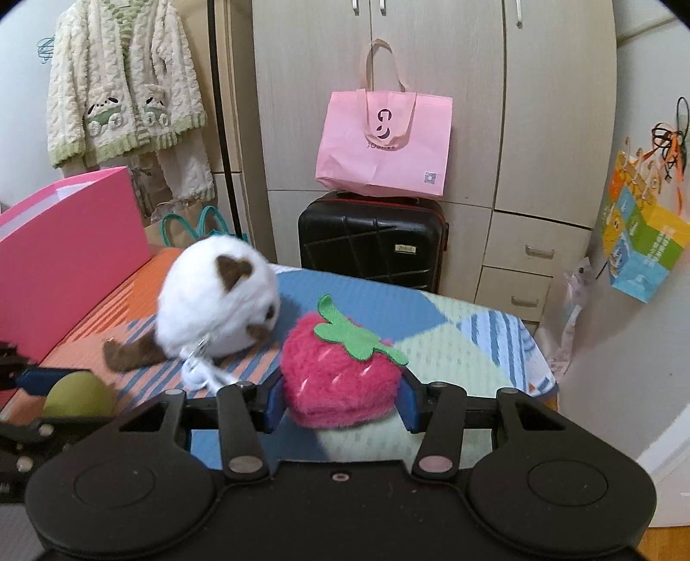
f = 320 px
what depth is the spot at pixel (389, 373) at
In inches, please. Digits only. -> 4.8
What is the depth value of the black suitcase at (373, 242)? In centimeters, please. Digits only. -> 73.5
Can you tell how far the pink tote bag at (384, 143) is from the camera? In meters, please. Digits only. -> 0.692
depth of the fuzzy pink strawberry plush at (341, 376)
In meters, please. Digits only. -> 0.119
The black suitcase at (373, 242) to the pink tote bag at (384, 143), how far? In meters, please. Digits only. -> 0.243
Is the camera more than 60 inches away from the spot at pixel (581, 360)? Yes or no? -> no
